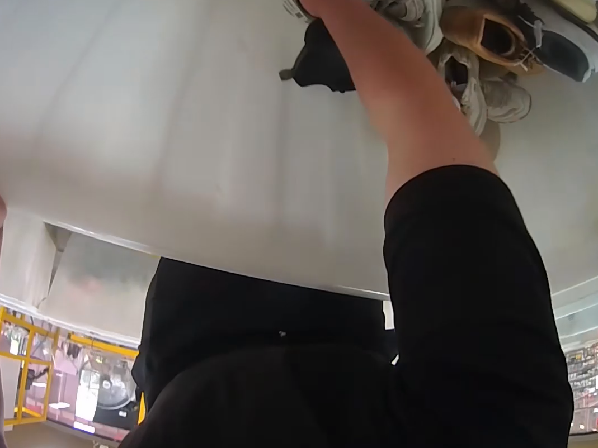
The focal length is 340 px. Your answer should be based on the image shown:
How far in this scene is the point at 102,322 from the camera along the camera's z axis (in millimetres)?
2072

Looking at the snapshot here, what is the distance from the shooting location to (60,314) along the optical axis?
1.971 metres

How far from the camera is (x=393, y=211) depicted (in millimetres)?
266

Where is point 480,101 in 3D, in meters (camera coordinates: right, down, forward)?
(0.418, -0.268, 0.664)

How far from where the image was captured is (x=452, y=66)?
64.0cm

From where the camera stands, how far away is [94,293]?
2032 millimetres

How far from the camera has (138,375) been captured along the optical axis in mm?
505

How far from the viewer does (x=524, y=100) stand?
674mm

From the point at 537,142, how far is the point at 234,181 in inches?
27.98

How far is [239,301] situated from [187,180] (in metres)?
0.173

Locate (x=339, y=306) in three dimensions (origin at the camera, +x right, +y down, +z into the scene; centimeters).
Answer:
(5.5, 11.1, 45.2)

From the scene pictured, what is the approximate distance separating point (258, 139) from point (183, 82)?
5.05 inches

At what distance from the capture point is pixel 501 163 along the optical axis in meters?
0.722

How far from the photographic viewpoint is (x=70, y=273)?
1996 millimetres

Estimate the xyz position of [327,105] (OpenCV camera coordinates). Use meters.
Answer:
(0.049, -0.196, 0.546)
